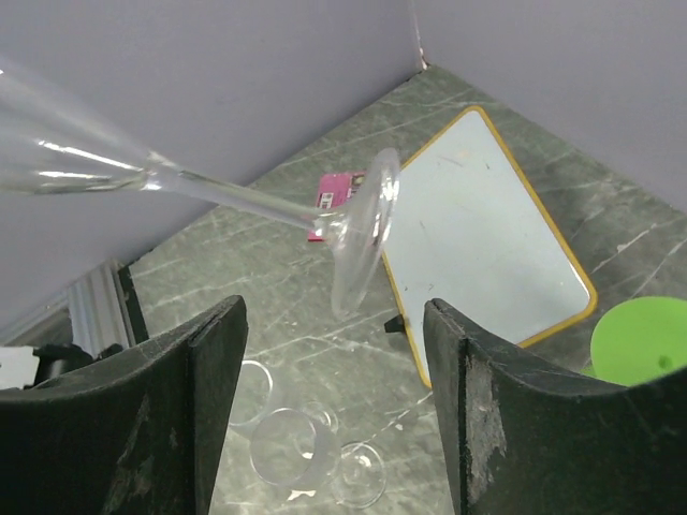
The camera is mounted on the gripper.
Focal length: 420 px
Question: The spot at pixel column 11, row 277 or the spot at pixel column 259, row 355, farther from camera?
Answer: The spot at pixel column 11, row 277

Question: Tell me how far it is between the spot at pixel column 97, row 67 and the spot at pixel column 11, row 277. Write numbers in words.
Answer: Forty centimetres

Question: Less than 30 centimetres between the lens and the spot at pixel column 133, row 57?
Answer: No

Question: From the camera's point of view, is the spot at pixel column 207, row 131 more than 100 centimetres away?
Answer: No

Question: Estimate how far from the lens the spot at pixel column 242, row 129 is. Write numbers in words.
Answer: Seventy-five centimetres

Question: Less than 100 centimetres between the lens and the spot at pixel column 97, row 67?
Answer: Yes

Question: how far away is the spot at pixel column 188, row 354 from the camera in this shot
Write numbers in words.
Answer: Ten centimetres

